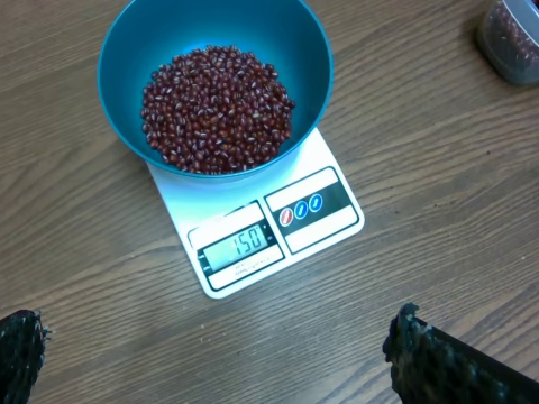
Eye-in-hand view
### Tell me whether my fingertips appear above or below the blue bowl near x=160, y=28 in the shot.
below

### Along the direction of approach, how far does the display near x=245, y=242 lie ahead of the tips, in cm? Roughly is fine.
around 19 centimeters

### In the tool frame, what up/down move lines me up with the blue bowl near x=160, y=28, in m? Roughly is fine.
0.07 meters up

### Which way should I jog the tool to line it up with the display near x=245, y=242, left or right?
right

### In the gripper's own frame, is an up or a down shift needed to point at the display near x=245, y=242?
down

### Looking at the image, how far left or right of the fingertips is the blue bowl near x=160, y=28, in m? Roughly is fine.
0.05 meters to the left

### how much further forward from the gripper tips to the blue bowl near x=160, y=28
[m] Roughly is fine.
around 0.27 meters

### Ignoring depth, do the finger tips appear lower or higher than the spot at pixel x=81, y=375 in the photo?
higher

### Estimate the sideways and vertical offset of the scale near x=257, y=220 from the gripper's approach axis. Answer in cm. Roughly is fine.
3 centimeters to the right, 8 centimeters down

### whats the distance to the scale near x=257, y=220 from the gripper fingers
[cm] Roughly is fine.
around 22 centimeters

